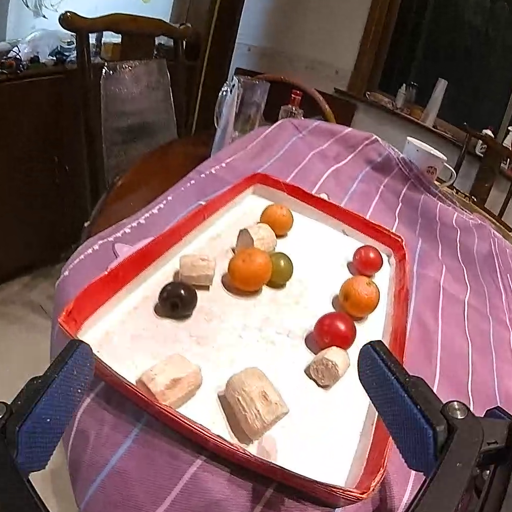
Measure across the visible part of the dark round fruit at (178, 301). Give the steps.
Physical size ≈ 2.7 cm
Endpoints: (158, 295), (195, 307)
Size in pixels = √((195 - 158)² + (307 - 295)²) = 39 px
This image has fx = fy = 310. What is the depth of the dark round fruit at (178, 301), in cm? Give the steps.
Depth = focal length · physical size / size in pixels = 310 · 2.7 / 39 = 21.5 cm
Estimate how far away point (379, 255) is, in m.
0.294
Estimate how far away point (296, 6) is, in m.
1.410
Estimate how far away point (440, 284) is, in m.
0.320
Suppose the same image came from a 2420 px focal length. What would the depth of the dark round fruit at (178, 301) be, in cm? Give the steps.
Depth = focal length · physical size / size in pixels = 2420 · 2.7 / 39 = 167.5 cm
